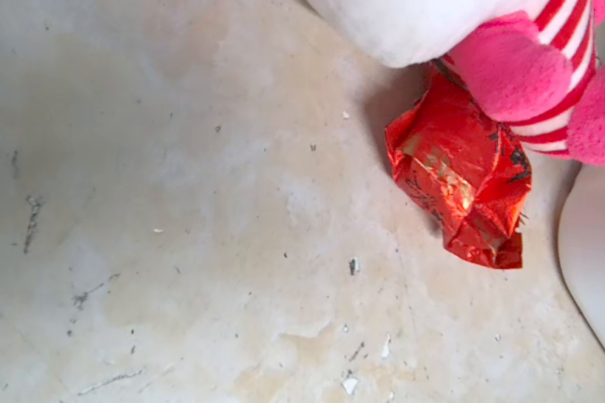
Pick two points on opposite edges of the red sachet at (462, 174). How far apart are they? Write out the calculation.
Real span: about 6.7 cm
Opposite edges: (398, 118), (519, 225)
Apparent span = sqrt((519 - 398)^2 + (225 - 118)^2) = 162 px
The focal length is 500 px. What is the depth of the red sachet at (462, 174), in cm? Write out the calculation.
Depth = focal length * real span / apparent span = 500 * 6.7 / 162 = 20.7 cm
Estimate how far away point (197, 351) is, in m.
0.18
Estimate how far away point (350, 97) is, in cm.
22.3
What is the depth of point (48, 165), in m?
0.16
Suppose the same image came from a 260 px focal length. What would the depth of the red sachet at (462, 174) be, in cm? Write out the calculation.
Depth = focal length * real span / apparent span = 260 * 6.7 / 162 = 10.8 cm
